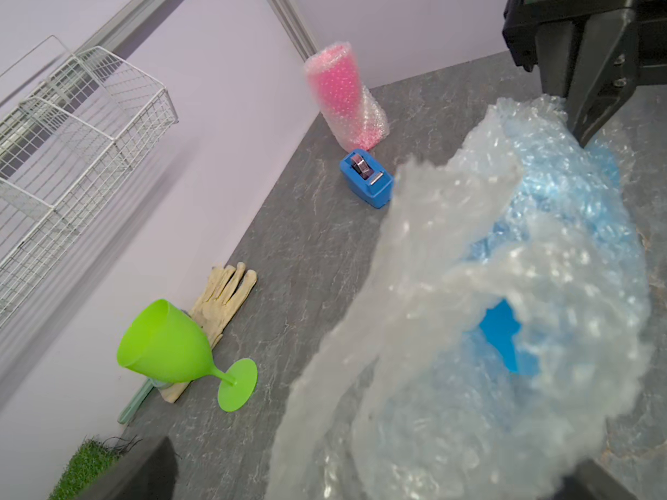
<question>I need the actual distance from the spot at column 310, row 185 to the spot at column 85, row 27, not the on-screen one. No need to be exact.</question>
<answer>45 centimetres</answer>
<question>How far away from the viewer does the spot at column 289, row 20 sit? No need to be exact.</question>
<answer>89 centimetres</answer>
<question>At what distance from the camera does the spot at column 212, row 288 appear? No need to be exact.</question>
<answer>71 centimetres</answer>
<question>Is it the case that the spot at column 247, row 454 is closer to the camera than the spot at column 310, row 185? Yes or no?</question>
<answer>Yes</answer>
<question>camera to the spot at column 85, row 27 distance pls
No need to be exact.</question>
<answer>61 centimetres</answer>
<question>Quick check: how far is the spot at column 212, row 288 from the spot at column 582, row 482? No need to be exact.</question>
<answer>69 centimetres</answer>
<question>How far away from the viewer does the spot at column 165, row 294 sit? No need to be exact.</question>
<answer>73 centimetres</answer>
<question>depth from camera for the spot at column 582, row 482
No need to be exact.</question>
<answer>7 centimetres</answer>
